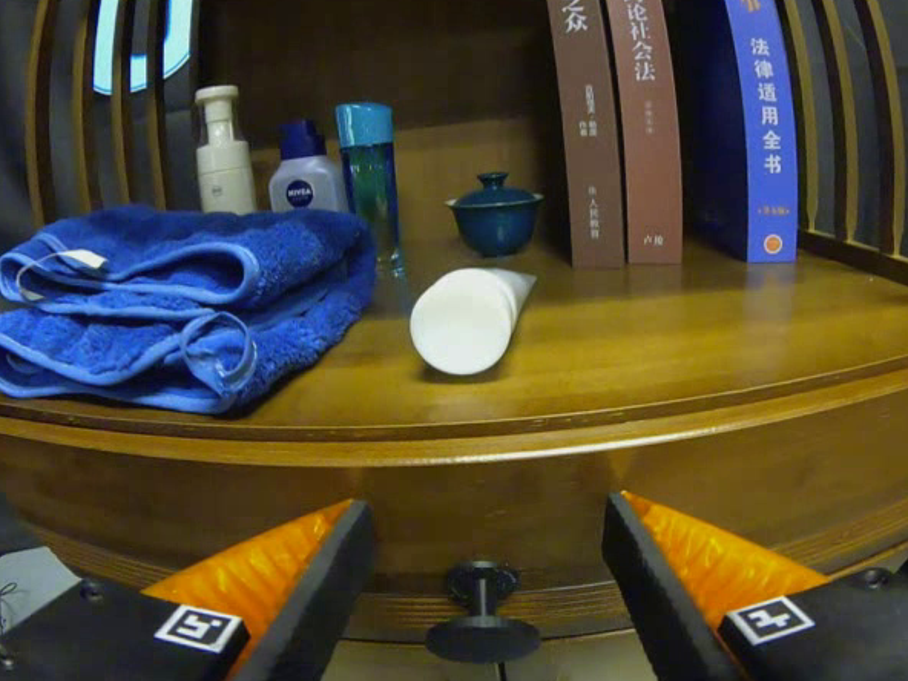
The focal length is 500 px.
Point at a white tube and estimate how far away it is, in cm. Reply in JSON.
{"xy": [468, 318], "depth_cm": 17.1}
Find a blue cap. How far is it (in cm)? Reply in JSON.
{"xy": [299, 137], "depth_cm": 34.7}
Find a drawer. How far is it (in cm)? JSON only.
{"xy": [795, 483], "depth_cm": 13.5}
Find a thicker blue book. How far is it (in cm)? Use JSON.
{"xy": [749, 108], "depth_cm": 27.0}
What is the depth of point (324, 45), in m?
0.41
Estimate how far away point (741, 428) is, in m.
0.13
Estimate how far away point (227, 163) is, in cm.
32.8
